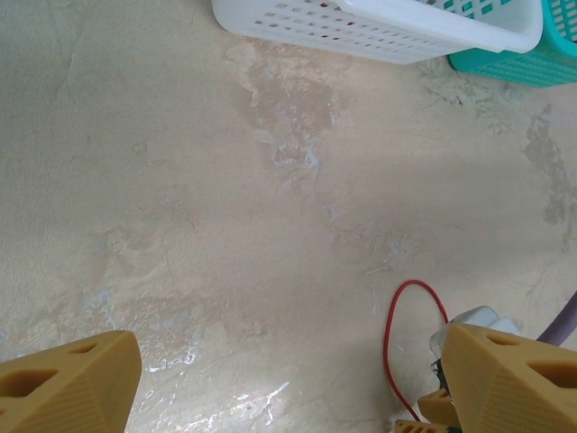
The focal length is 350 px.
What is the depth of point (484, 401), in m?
0.076
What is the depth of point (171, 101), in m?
0.226
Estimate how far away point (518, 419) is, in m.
0.065
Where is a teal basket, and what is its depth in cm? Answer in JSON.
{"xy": [550, 65], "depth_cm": 35.0}
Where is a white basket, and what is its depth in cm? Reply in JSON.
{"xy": [424, 22], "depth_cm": 19.5}
